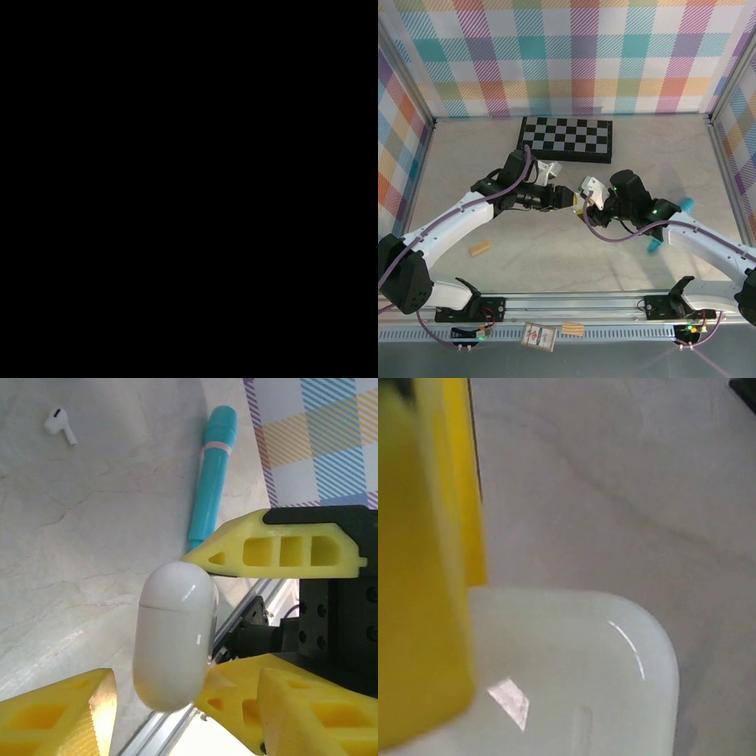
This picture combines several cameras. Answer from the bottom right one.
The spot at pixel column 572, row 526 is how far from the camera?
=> about 0.355 m
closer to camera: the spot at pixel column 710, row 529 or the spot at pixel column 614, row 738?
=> the spot at pixel column 614, row 738
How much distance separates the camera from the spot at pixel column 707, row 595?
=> about 0.334 m
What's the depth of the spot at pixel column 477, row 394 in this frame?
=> about 0.419 m
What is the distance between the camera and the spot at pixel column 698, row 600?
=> about 0.331 m
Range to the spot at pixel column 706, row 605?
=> about 0.329 m
